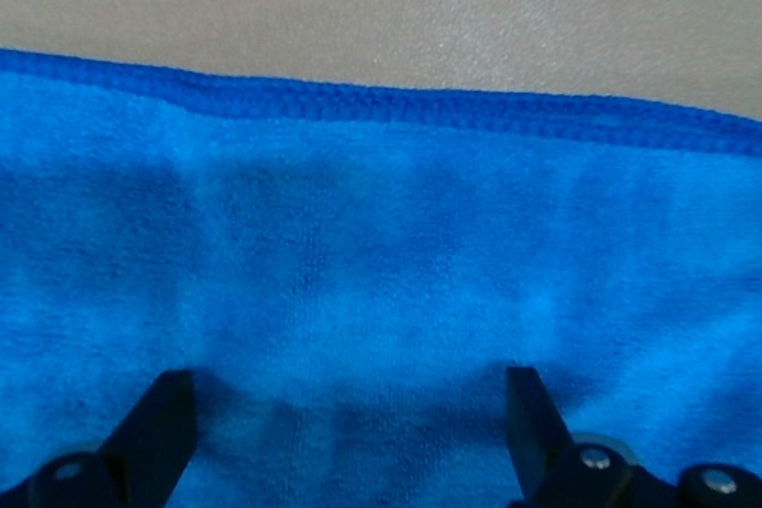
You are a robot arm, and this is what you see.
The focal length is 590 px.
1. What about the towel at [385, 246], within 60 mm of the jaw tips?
yep
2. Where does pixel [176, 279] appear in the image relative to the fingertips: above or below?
above
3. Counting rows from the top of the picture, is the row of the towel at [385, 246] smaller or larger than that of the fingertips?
smaller
